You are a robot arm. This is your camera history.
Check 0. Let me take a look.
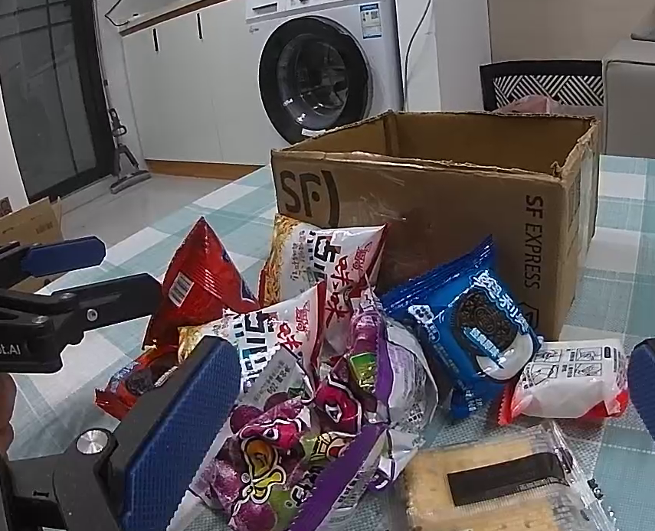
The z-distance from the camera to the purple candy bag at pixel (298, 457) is 16 cm.
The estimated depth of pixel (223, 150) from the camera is 217 cm.
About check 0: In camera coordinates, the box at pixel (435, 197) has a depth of 24 cm.
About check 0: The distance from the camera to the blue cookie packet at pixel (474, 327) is 21 cm.
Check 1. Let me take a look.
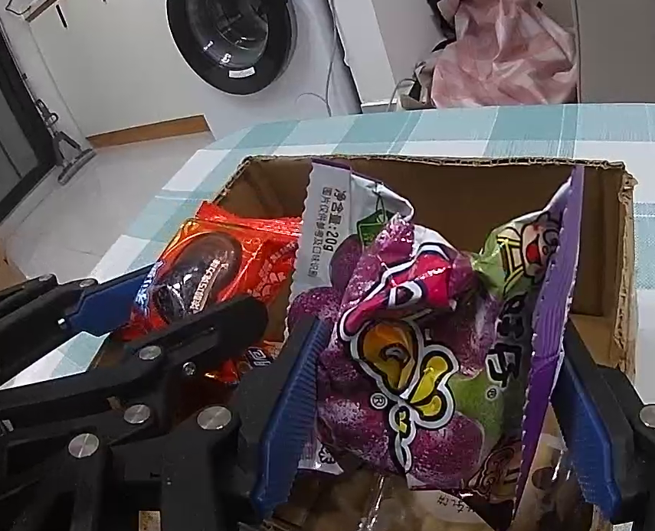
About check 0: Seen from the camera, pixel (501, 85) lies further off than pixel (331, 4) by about 28 cm.
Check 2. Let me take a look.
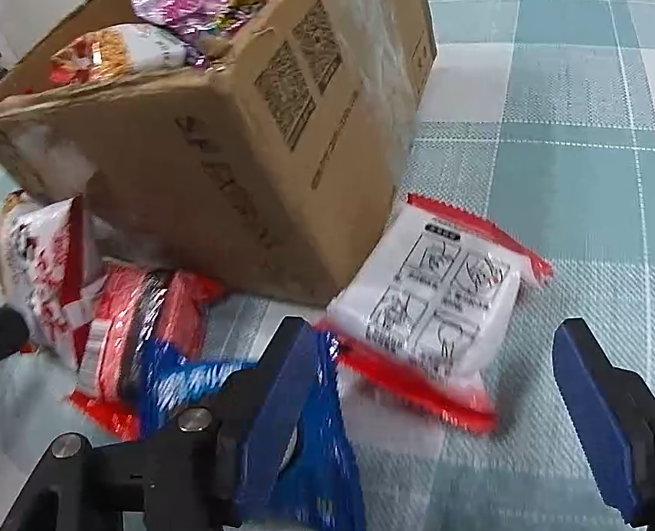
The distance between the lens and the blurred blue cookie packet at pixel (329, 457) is 12 cm.
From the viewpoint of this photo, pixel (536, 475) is 11 cm away.
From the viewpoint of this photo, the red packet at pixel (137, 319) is 16 cm away.
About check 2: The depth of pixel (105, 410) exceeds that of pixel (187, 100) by 6 cm.
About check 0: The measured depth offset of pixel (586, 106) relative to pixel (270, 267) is 120 cm.
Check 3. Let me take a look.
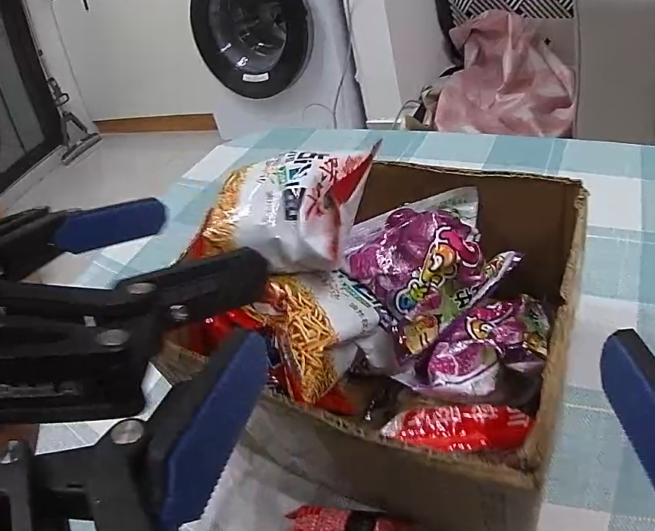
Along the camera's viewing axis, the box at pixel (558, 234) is 22 cm out.
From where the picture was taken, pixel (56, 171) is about 221 cm away.
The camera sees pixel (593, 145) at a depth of 39 cm.
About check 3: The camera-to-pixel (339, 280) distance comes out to 23 cm.
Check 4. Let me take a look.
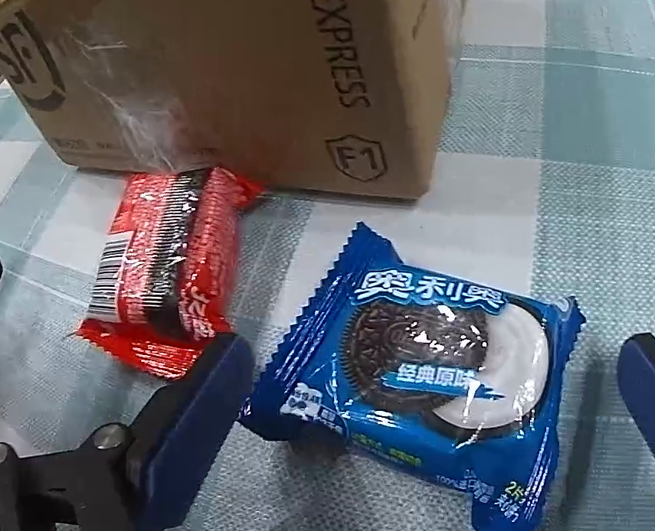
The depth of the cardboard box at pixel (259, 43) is 11 cm.
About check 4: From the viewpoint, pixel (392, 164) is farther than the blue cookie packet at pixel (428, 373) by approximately 4 cm.
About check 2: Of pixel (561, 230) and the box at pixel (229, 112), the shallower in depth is the box at pixel (229, 112).
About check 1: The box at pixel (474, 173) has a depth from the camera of 18 cm.
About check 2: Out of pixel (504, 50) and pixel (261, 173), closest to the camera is pixel (261, 173).
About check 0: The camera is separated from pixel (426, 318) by 21 cm.
